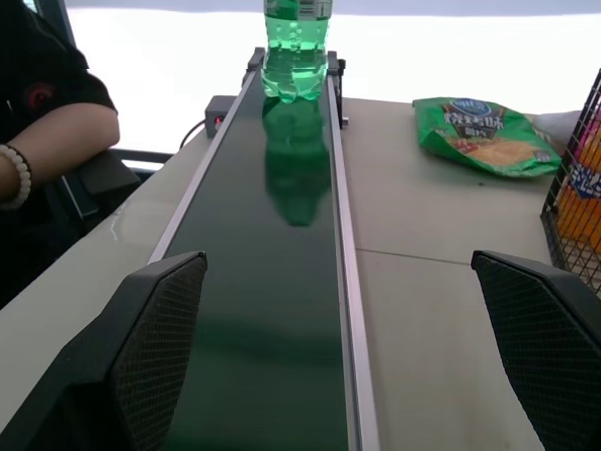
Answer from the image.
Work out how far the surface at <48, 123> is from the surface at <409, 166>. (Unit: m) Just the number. 0.453
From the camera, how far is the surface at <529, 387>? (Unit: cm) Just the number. 7.7
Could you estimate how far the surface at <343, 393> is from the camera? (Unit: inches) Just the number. 5.2
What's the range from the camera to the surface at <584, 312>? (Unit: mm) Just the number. 65
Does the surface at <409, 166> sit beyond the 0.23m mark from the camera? Yes.
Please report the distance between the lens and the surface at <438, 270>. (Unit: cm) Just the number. 28.8
